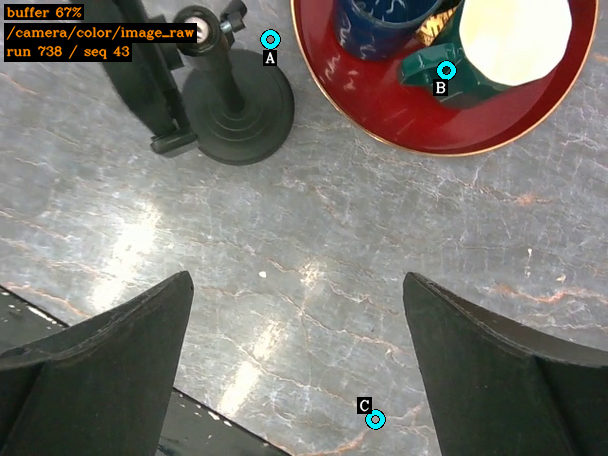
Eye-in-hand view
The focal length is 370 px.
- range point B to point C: 35.0 cm
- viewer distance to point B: 30.4 cm
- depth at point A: 37.1 cm
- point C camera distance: 39.7 cm
